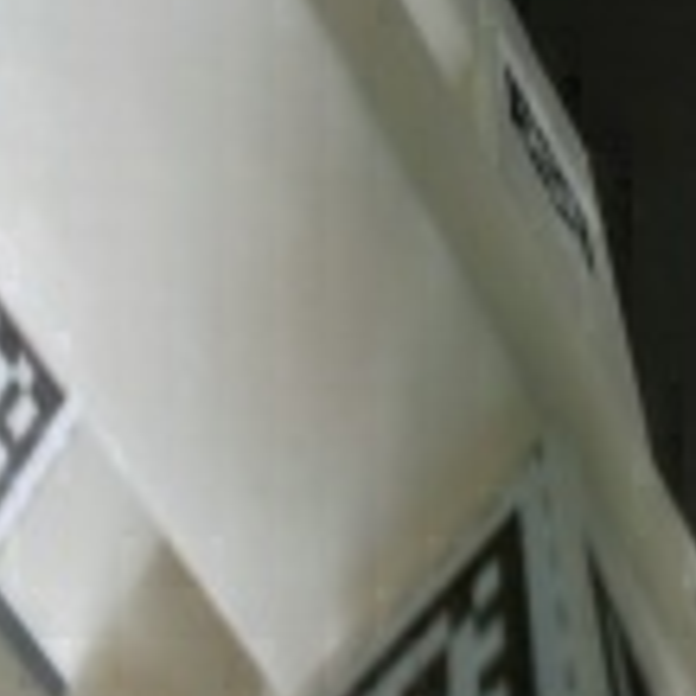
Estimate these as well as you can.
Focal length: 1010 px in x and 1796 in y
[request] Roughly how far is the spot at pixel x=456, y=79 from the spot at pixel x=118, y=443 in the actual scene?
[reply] Somewhere around 7 centimetres.
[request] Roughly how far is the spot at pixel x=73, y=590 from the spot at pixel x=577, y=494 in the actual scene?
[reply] Somewhere around 13 centimetres.
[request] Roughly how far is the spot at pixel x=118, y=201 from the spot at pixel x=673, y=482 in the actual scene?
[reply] Somewhere around 14 centimetres.
